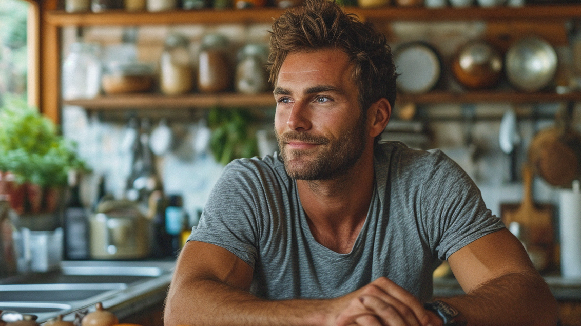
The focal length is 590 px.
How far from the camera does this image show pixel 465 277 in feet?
4.23

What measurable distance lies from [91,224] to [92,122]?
0.61m

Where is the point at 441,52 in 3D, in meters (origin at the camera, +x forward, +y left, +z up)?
(2.82, -0.72, 0.53)

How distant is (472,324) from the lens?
1.04 m

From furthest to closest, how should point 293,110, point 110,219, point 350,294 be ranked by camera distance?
point 110,219
point 293,110
point 350,294

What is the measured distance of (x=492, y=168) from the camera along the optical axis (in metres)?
2.80

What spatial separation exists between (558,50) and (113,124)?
7.22 ft

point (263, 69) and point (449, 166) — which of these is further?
point (263, 69)

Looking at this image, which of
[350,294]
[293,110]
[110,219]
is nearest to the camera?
[350,294]

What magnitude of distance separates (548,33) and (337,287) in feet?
6.48

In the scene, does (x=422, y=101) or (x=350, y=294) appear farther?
(x=422, y=101)

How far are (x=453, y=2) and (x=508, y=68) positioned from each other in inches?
16.0

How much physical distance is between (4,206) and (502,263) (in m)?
1.78

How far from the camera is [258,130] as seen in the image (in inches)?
115

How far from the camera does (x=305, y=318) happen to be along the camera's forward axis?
3.41 ft

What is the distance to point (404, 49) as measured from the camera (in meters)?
2.76

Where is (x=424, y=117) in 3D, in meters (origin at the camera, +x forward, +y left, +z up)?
(2.84, -0.65, 0.22)

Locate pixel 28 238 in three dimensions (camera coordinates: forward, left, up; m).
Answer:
(2.37, 1.02, -0.30)

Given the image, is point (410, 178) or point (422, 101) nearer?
point (410, 178)

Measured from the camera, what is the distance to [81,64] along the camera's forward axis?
9.41 feet

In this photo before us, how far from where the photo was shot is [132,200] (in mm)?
2753

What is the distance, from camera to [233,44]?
9.63 ft

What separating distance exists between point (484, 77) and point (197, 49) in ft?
4.54
